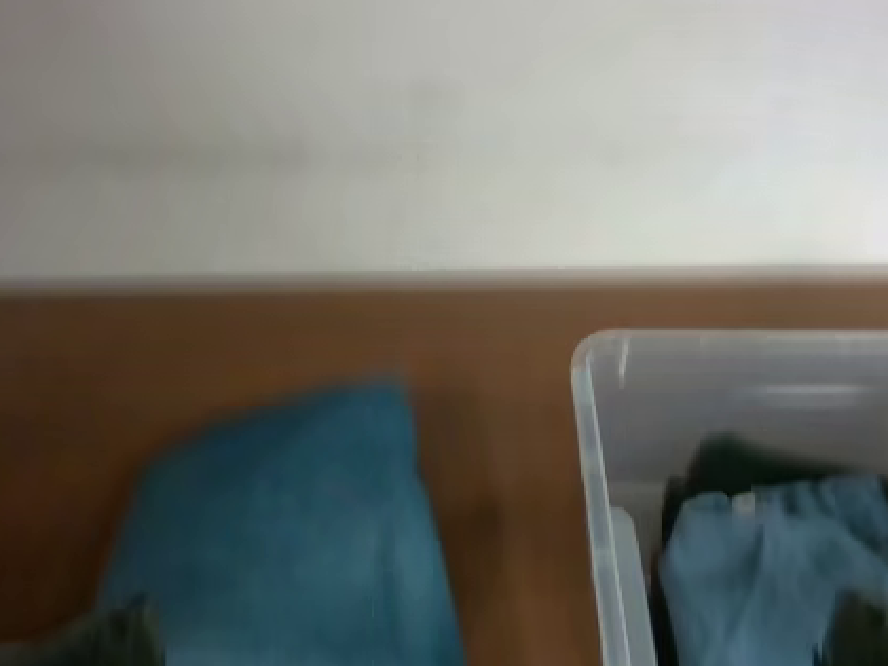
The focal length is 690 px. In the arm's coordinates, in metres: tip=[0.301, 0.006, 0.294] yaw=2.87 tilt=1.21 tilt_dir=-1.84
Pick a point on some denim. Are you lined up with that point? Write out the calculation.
Denim: pixel (288, 571)
Spot straight below the gripper: below the image
Error right in the image ≈ -0.112 m
Error up in the image ≈ 0.133 m
Image right, in the arm's axes = (cos(yaw), sin(yaw)) = (cos(2.87), sin(2.87)) = (-0.963, 0.268)
Image up, in the arm's axes = (-sin(yaw), cos(yaw)) = (-0.268, -0.963)
Move = error right × image right + error up × image up = -0.112 × (-0.963, 0.268) + 0.133 × (-0.268, -0.963) = (0.072, -0.158) m
Target = tip + move = (0.301, 0.006) + (0.072, -0.158) = (0.373, -0.152) m
Length of the move = √(0.072² + (-0.158)²) = 0.174 m
Lined up (within 0.02 m)? 0.174 ≥ 0.02, so no
